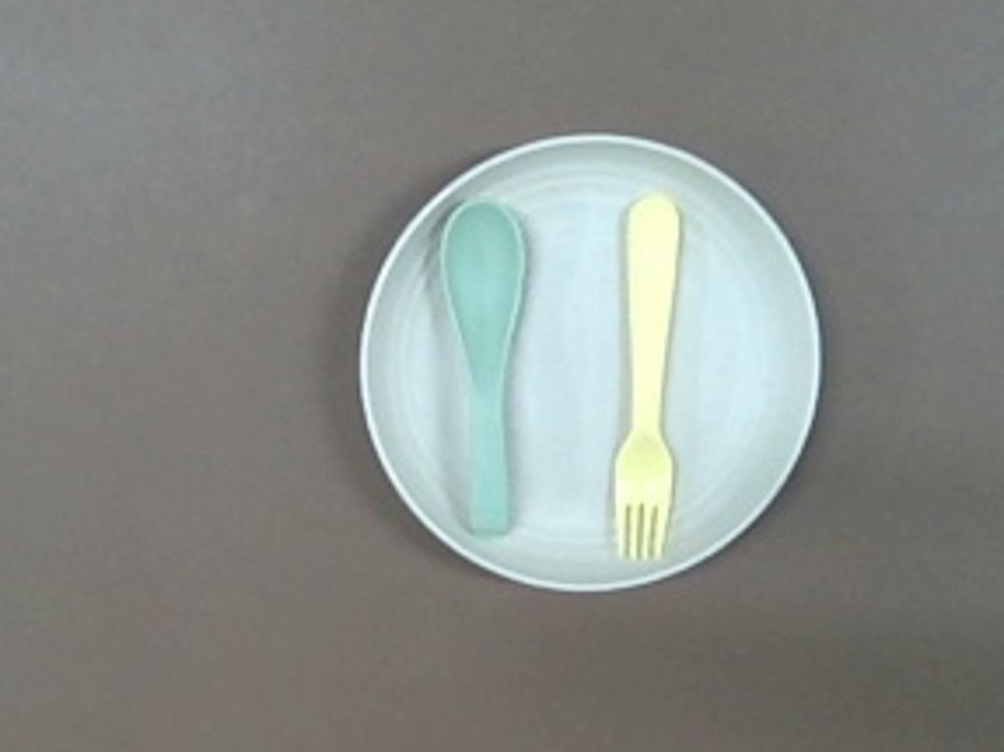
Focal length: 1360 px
The distance from the camera to the plate near x=743, y=327 is 60.8 cm.
From the lens, the grey-green spoon near x=481, y=253 is about 59.7 cm away.
From the image, the width of the plate near x=743, y=327 is estimated at 20.2 cm.
The real-world distance between the yellow fork near x=652, y=222 and the grey-green spoon near x=481, y=253 is approximately 7.7 cm.
